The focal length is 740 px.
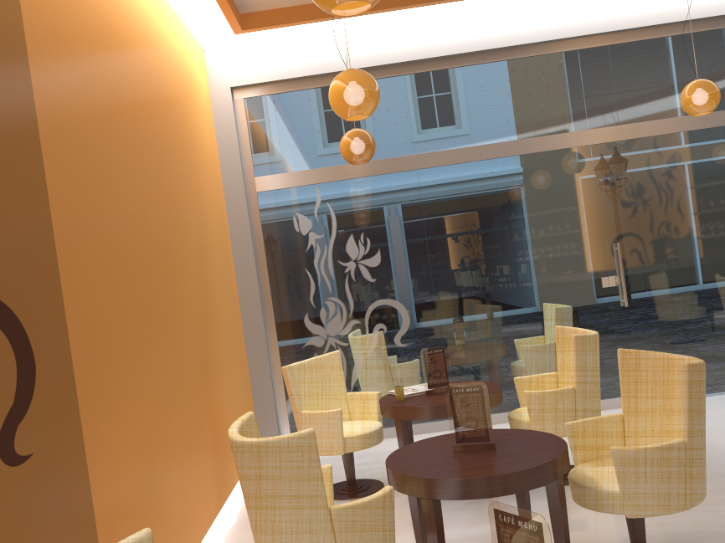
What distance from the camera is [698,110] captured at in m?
6.04

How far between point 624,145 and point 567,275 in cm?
133

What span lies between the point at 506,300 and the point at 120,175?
417cm

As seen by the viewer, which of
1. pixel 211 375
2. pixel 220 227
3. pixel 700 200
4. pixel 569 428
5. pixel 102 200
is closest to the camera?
pixel 102 200

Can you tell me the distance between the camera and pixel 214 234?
6.28 meters

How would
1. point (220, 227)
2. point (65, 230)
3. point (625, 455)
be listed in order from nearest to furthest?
1. point (65, 230)
2. point (625, 455)
3. point (220, 227)

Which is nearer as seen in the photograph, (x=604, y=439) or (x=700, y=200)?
(x=604, y=439)

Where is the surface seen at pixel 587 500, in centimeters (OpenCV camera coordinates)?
(107, 109, 353)

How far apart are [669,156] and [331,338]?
361 cm

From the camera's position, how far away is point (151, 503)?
12.1 feet

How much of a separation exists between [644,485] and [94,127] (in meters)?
3.08

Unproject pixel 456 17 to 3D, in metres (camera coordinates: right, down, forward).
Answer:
(0.87, -2.36, 6.98)

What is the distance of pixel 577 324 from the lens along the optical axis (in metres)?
7.06

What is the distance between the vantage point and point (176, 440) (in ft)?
14.0

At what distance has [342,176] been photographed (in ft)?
23.2

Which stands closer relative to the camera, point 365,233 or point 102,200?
point 102,200

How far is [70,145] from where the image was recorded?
3.30 m

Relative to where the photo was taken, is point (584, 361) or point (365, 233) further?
point (365, 233)

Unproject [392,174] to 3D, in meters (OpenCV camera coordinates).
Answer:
(0.28, -0.92, 7.07)

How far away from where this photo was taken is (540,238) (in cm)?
706

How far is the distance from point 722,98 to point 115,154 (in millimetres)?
5705

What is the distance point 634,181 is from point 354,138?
283cm

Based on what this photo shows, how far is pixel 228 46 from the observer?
22.9 ft
